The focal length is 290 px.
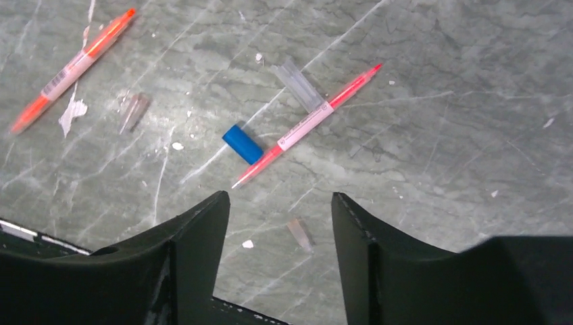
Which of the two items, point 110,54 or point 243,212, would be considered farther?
point 243,212

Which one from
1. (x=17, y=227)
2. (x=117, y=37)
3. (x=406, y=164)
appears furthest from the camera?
(x=17, y=227)

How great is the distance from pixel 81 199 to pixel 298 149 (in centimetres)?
19.3

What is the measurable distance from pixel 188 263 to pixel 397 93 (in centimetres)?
18.7

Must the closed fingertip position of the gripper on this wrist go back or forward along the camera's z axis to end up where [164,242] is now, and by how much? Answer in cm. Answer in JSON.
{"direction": "back", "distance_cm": 6.7}

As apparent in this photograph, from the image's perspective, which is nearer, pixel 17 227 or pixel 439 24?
pixel 439 24

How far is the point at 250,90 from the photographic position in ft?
0.714

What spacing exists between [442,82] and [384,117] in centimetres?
4.8

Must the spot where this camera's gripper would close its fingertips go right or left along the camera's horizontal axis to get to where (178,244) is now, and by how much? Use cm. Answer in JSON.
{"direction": "left", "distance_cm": 2.7}

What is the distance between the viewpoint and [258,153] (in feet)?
0.733

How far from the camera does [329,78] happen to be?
21.4 centimetres

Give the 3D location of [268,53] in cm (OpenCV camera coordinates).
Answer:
(-1.6, -7.7, 20.8)

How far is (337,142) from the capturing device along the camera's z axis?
23.2 cm

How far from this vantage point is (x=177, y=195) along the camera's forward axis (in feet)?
0.817

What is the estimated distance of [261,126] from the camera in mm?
227

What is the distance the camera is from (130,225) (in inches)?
10.24

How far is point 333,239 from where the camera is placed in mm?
264

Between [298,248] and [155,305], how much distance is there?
0.206 metres

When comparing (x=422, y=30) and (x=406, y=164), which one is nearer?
(x=422, y=30)

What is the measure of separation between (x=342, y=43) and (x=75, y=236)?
11.19 inches

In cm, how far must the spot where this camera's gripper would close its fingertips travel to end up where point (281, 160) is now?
9.0

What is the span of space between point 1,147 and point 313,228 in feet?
0.871

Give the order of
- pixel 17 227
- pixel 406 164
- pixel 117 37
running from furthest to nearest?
1. pixel 17 227
2. pixel 406 164
3. pixel 117 37

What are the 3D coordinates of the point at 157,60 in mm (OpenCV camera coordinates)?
(-97, -72, 211)

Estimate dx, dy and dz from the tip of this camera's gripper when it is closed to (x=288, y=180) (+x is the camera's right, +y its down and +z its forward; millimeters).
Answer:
(3, -3, 94)

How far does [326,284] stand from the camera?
0.282 metres

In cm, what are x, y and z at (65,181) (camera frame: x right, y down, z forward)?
(-19.1, 1.7, 24.5)
